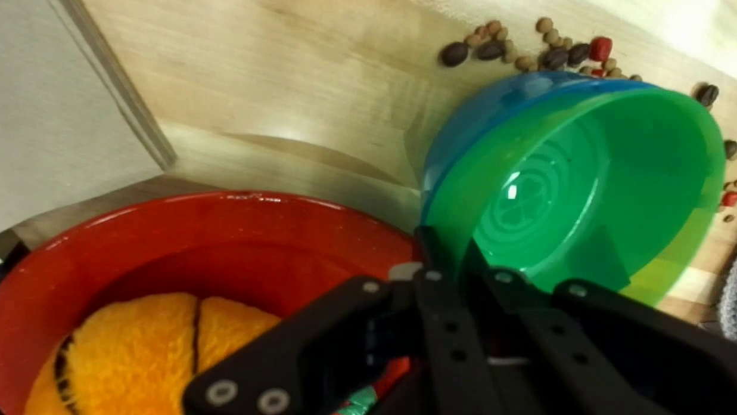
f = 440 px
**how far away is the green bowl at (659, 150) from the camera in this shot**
17.7 cm

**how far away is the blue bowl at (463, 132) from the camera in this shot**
16.2 cm

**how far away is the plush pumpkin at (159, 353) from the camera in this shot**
16.8 cm

